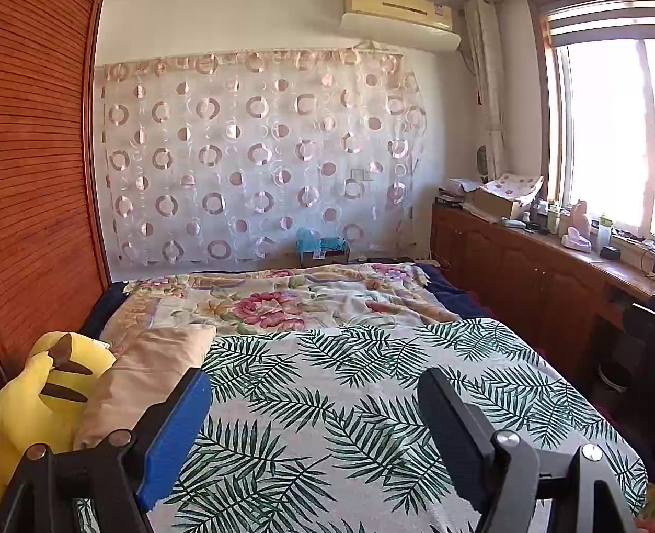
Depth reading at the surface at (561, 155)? 161 cm.
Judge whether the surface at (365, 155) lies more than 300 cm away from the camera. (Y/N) N.
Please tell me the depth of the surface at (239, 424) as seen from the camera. 34 cm.
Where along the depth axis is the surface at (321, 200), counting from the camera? 218 cm.
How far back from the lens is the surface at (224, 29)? 168 cm.
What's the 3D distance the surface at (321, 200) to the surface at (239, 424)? 195 cm.
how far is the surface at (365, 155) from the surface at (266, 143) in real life 68 cm.
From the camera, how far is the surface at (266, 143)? 198 cm.
